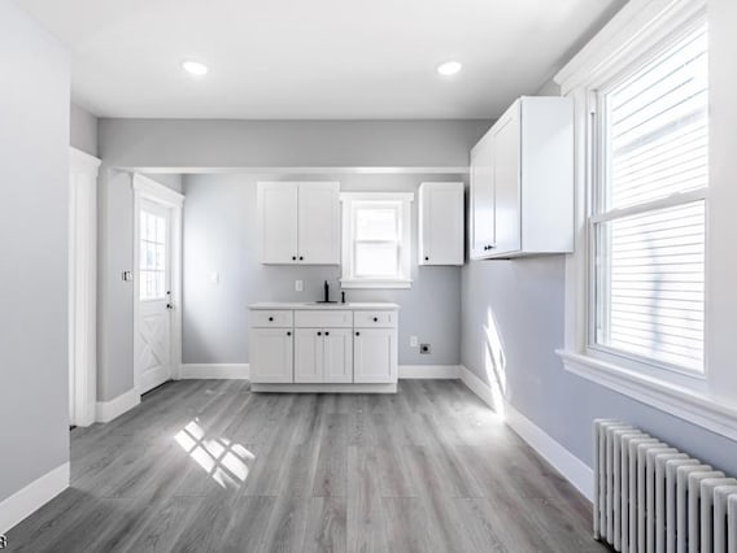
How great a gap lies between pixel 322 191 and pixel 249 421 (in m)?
2.44

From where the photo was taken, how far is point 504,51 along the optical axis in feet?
8.01

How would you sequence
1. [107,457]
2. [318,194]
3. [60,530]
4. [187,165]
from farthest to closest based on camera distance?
1. [318,194]
2. [187,165]
3. [107,457]
4. [60,530]

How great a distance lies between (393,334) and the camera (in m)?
4.17

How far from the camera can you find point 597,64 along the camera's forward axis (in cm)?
212

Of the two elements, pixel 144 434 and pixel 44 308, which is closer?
pixel 44 308

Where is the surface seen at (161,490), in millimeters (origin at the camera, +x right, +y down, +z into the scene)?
(-1142, 1176, 2227)

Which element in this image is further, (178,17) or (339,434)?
(339,434)

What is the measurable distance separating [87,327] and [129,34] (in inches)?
86.2

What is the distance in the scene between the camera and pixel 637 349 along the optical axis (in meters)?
1.97

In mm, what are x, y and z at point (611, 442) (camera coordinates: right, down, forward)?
(1032, 704, 1802)

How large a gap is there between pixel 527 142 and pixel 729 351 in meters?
1.38

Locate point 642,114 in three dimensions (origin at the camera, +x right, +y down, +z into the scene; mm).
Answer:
(1257, -742, 1950)

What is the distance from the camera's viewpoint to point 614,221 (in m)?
2.14

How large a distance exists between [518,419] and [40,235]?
3266mm

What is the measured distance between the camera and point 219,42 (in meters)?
2.26

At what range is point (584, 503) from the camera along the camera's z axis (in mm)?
2188

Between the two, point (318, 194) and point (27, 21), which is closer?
point (27, 21)

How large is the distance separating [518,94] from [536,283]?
137cm

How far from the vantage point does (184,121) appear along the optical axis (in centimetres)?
334

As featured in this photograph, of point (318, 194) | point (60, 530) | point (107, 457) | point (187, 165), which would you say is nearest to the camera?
point (60, 530)

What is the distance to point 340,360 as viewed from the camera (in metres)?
4.12

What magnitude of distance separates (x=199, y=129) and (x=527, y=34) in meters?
2.49
